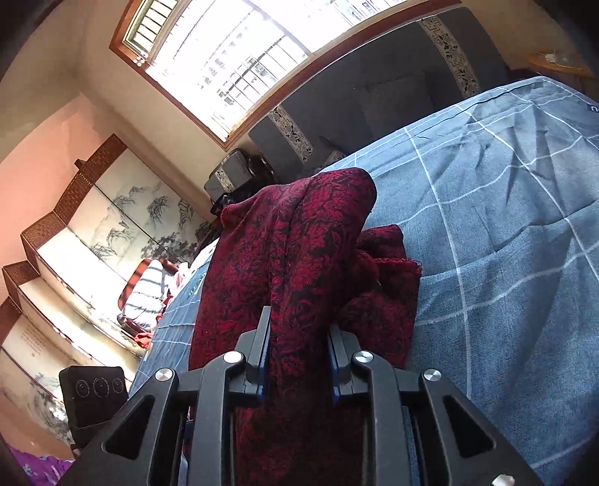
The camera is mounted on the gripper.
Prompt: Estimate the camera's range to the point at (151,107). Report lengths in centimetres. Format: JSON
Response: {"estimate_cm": 143.6}

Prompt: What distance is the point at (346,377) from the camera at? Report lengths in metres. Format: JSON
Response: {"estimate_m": 0.072}

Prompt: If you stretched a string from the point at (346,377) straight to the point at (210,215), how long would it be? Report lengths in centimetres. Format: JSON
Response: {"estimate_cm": 236.4}

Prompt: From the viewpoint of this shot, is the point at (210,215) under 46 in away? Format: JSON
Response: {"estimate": false}

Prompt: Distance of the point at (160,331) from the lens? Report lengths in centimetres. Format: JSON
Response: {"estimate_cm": 63.0}

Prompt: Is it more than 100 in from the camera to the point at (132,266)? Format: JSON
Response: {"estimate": false}

